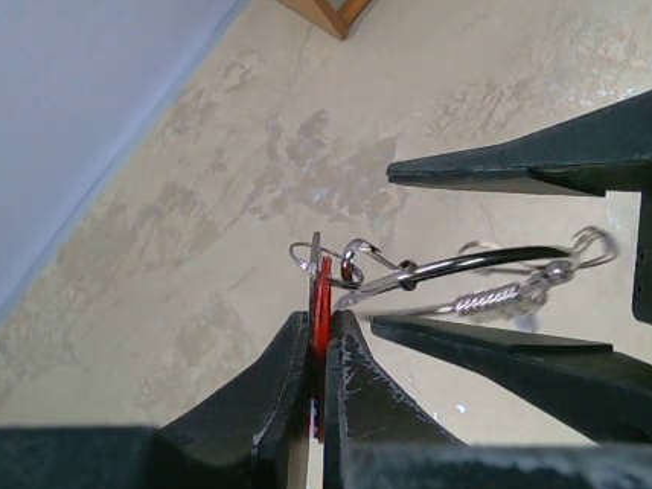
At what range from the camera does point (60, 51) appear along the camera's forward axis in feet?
2.020

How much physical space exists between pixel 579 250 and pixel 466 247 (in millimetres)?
89

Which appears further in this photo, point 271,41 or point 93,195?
point 93,195

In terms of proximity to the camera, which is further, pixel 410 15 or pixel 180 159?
pixel 180 159

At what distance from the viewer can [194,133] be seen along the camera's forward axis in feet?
2.178

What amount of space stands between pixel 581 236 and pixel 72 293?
0.546 meters

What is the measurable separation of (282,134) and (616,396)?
1.703ft

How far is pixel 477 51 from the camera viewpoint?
0.530 m

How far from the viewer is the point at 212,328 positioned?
59.1 cm

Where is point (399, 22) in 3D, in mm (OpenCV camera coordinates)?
(73, -220, 575)

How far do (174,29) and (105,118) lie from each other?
13.0 cm

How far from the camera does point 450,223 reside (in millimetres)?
505

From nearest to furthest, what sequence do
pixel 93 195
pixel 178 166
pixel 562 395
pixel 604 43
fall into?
pixel 562 395 < pixel 604 43 < pixel 178 166 < pixel 93 195

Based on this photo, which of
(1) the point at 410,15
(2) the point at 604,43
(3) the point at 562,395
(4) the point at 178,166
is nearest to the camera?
(3) the point at 562,395

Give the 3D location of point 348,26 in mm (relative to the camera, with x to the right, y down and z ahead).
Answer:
(23, -221, 594)

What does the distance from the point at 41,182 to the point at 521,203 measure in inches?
21.08

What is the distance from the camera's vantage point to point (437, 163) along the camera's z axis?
0.528ft

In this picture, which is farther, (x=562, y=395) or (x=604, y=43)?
(x=604, y=43)

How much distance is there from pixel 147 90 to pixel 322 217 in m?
0.294

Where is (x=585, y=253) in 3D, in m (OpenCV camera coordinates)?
(0.202, 0.007, 0.450)

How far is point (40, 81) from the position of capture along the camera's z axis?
0.623 metres

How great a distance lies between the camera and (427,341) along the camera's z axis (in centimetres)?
15.9

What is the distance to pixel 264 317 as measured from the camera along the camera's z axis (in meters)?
0.567
